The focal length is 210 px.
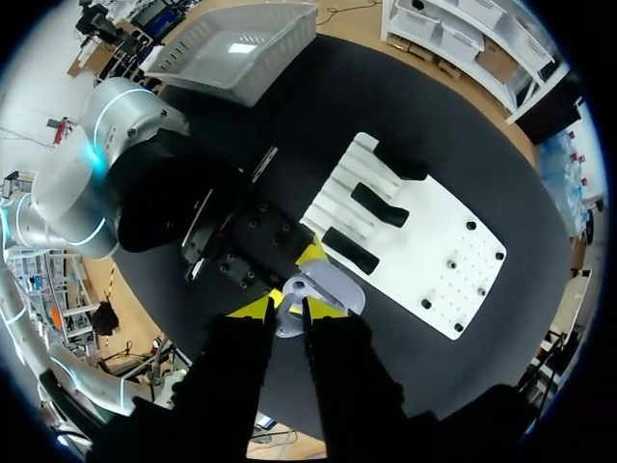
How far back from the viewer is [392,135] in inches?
9.19

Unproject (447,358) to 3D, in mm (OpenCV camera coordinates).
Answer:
(236, 208, 199)

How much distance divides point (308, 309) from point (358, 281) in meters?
0.161

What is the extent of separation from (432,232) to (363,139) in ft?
0.486

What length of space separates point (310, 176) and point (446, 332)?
0.296 metres

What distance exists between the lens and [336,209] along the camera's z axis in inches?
9.56

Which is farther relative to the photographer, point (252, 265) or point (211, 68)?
point (211, 68)

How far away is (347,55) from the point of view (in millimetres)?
250

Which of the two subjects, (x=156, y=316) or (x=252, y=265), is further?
(x=156, y=316)

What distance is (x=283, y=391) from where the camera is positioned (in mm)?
256

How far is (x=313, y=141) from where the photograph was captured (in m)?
0.257

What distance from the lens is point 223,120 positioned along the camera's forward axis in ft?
0.956

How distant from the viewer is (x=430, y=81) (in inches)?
8.59

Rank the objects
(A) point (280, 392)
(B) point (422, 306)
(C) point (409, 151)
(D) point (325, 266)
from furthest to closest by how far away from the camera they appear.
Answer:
(A) point (280, 392), (C) point (409, 151), (B) point (422, 306), (D) point (325, 266)

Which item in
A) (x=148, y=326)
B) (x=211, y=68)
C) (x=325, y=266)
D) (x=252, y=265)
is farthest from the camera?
(x=148, y=326)

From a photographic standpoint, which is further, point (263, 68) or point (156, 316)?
point (156, 316)

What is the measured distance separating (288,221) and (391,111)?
0.764 feet

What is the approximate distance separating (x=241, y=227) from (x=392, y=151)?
0.605ft

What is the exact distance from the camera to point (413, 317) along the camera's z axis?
0.219 m

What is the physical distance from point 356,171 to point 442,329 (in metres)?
0.253

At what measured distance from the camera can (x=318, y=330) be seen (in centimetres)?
8.0

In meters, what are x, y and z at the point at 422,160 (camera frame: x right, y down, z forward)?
(0.168, -0.086, 0.224)

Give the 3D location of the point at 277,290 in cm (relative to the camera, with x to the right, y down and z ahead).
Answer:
(-1.4, 4.7, 14.2)
